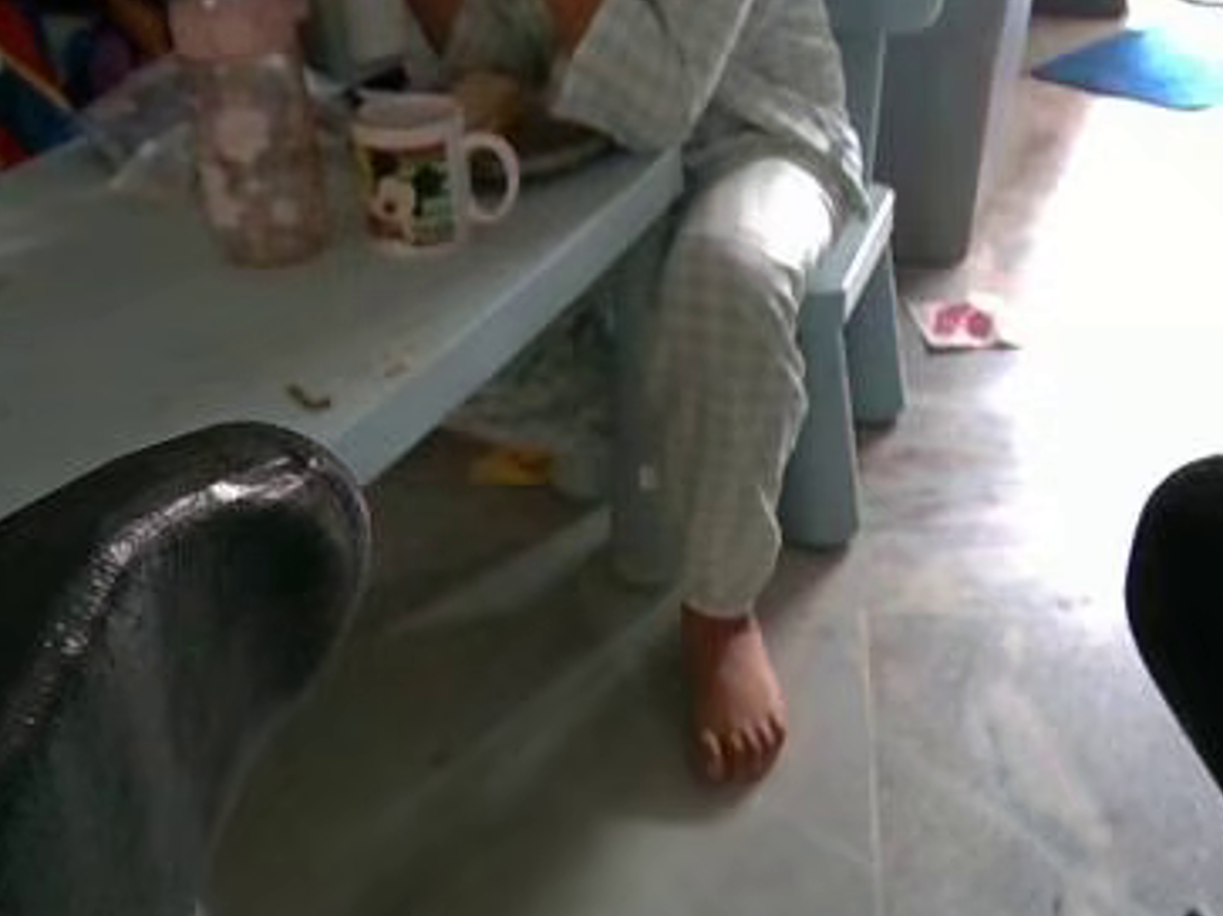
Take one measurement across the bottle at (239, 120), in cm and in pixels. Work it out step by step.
Physical size ≈ 7.6 cm
Edges: (197, 125), (311, 112)
Size in pixels = sqrt((311 - 197)^2 + (125 - 112)^2) = 115 px
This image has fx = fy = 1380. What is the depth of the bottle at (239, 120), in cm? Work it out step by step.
Distance = focal length * physical size / size in pixels = 1380 * 7.6 / 115 = 91.2 cm
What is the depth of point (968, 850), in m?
1.116
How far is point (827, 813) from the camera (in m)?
1.150
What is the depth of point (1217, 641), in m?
0.093
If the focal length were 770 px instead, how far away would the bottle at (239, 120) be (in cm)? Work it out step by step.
Distance = focal length * physical size / size in pixels = 770 * 7.6 / 115 = 50.9 cm
